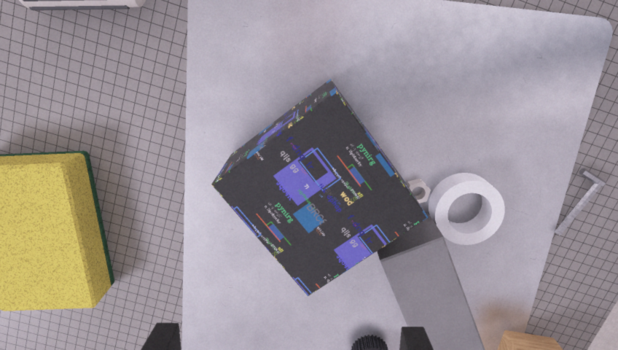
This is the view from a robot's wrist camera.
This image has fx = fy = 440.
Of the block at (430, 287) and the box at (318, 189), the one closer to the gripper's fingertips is the box.
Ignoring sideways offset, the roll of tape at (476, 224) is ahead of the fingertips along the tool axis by 17.1 cm.
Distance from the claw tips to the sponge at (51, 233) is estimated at 23.1 cm.
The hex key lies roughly 27.8 cm from the fingertips.
